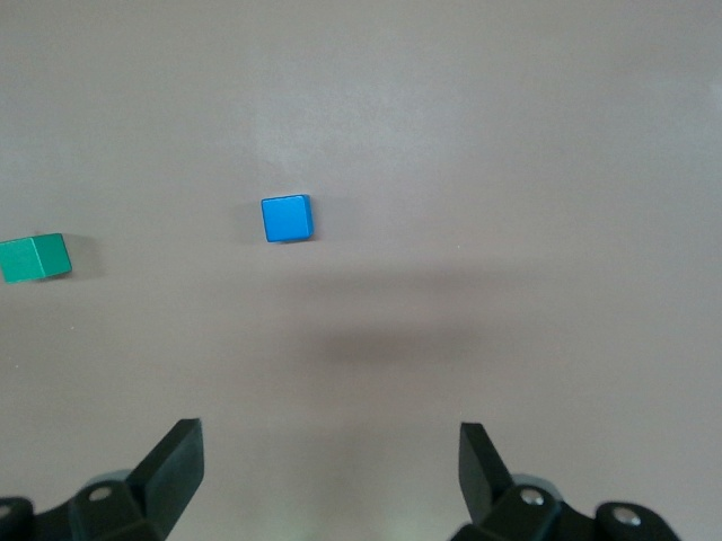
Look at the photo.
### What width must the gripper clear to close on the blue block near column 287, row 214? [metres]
Maybe 0.055m.

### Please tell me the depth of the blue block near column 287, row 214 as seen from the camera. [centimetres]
Approximately 50.2cm.

